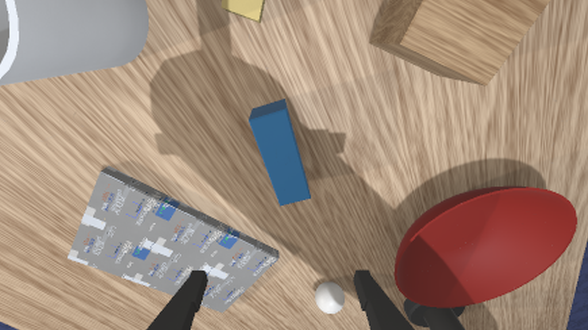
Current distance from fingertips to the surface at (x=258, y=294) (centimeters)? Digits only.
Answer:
26.3
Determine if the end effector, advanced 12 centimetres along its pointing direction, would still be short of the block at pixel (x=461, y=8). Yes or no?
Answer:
no
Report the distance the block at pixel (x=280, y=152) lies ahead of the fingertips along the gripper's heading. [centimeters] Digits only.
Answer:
10.0
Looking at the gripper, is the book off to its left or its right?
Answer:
left
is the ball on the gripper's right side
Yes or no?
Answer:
yes
